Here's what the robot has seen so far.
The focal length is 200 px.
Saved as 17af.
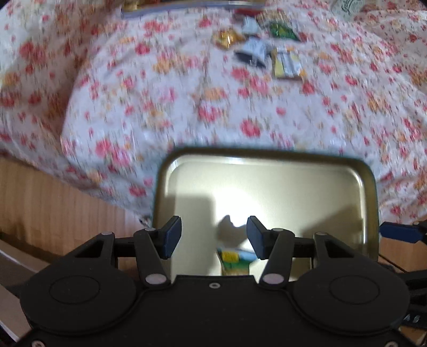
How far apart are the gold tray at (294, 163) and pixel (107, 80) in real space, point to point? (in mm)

316 millimeters

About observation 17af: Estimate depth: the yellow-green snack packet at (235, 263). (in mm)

213 millimeters

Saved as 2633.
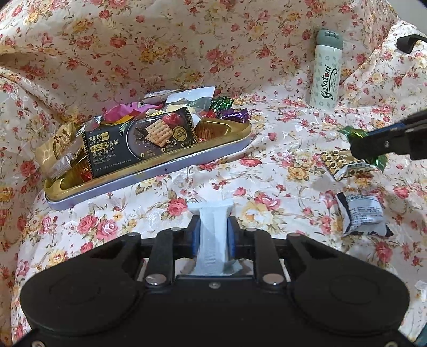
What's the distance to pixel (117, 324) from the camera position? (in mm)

38 millimeters

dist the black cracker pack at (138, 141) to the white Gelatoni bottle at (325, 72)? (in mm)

391 millimeters

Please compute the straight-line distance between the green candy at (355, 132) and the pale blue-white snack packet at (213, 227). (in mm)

145 millimeters

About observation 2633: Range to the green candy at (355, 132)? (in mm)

141 millimeters

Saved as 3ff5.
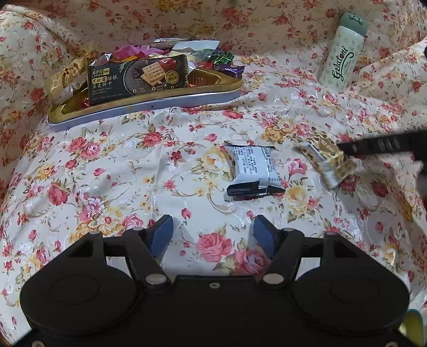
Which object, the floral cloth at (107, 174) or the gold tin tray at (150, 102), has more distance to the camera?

The gold tin tray

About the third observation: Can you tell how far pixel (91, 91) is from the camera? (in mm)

210 millimeters

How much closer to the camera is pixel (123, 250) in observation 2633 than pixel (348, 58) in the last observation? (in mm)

211 millimeters

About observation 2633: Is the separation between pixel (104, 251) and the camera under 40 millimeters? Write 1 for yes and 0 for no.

0

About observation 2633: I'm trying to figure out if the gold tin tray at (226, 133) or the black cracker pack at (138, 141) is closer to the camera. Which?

The black cracker pack

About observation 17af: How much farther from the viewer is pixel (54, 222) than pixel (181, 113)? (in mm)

518 millimeters

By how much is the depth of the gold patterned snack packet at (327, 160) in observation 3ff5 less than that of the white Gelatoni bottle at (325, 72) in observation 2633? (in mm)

139 millimeters

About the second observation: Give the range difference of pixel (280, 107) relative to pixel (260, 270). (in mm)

330 millimeters

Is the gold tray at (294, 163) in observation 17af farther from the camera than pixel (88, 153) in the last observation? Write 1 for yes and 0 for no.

1

